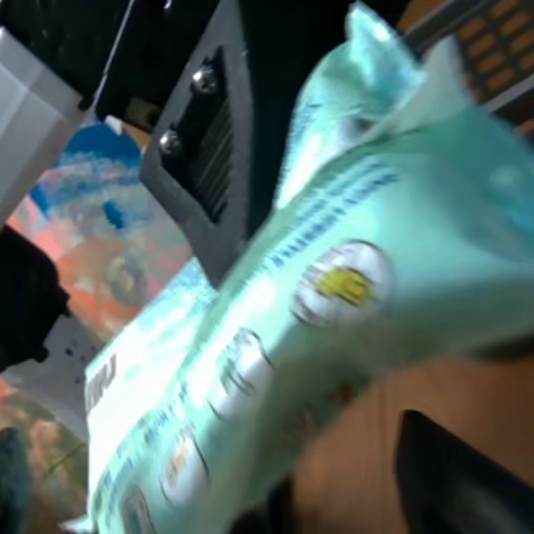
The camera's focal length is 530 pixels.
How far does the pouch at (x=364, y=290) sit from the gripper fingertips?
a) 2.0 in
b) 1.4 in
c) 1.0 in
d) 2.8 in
a
